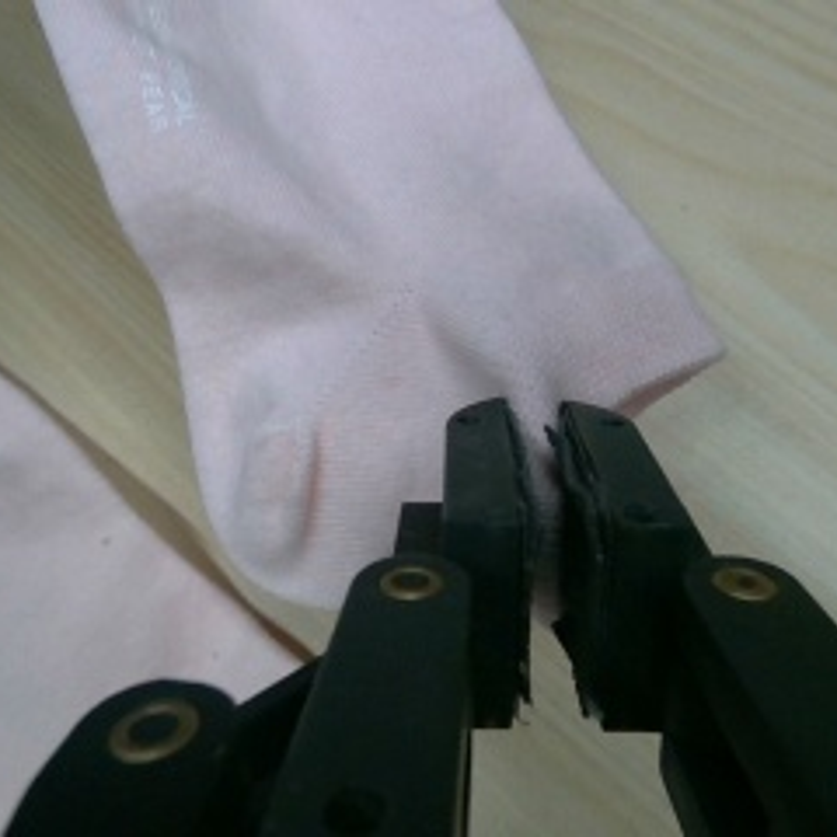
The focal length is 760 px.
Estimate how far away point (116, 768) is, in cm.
5.3
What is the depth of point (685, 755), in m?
0.071
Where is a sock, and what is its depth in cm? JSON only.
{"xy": [406, 266], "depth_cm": 10.5}
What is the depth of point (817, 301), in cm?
16.5
